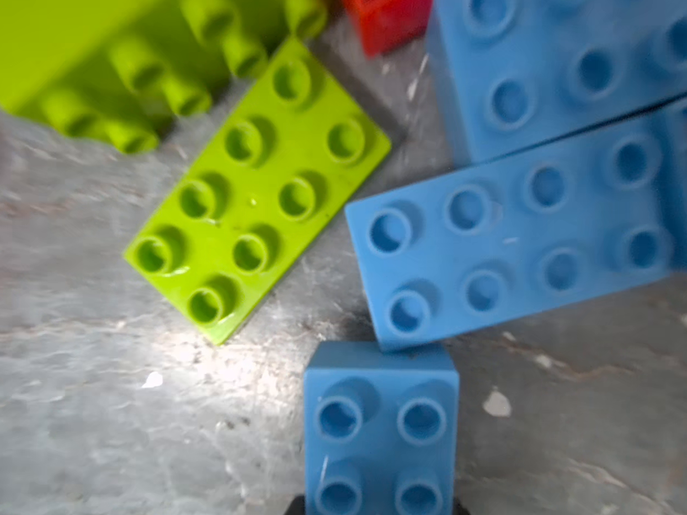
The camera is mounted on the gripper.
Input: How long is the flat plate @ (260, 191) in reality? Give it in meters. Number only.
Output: 0.06
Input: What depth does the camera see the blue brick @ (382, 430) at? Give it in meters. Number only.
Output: 0.07
